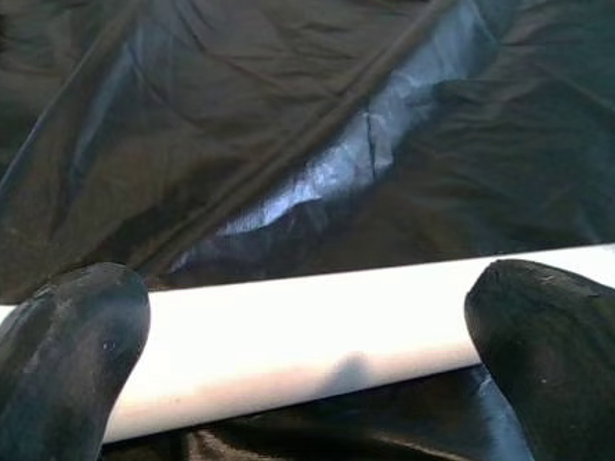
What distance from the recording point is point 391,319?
159 mm

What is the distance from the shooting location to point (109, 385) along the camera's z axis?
0.082 metres

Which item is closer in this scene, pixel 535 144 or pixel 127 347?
pixel 127 347

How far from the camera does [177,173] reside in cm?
23.6

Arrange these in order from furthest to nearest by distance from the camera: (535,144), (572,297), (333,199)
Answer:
(535,144)
(333,199)
(572,297)

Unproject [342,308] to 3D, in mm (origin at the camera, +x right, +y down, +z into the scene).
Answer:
(10, 22, 156)

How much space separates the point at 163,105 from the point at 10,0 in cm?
17.3

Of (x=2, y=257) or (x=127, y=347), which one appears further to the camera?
(x=2, y=257)

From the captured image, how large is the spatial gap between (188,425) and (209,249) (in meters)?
0.074

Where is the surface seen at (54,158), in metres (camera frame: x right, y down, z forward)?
(-0.104, -0.030, 0.226)

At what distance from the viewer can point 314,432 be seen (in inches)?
6.09

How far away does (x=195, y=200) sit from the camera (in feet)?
0.735

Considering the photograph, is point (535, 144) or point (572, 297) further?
point (535, 144)

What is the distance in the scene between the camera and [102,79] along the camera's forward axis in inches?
11.30

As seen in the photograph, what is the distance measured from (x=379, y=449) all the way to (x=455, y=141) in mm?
188

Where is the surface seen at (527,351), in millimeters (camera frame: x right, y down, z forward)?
(33, 18, 86)

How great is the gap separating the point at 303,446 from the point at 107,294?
0.301 ft

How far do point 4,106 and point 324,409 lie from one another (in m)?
0.208

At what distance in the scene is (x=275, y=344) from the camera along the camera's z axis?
146 millimetres

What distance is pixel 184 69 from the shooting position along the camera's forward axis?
1.034ft

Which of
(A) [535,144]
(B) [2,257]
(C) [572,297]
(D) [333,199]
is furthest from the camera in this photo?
(A) [535,144]

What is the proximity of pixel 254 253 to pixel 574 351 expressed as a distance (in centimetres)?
14.3

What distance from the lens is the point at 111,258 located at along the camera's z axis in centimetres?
19.1
